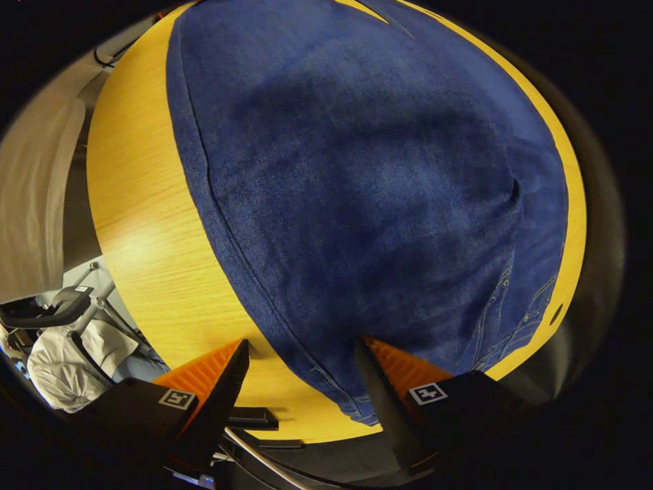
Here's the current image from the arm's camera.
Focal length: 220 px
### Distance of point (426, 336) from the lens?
123 millimetres

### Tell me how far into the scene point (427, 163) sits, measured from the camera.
97 millimetres

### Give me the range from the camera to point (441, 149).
95 millimetres

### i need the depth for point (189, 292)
103 millimetres

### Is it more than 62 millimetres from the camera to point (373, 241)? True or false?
true

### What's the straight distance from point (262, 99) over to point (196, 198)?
66 millimetres

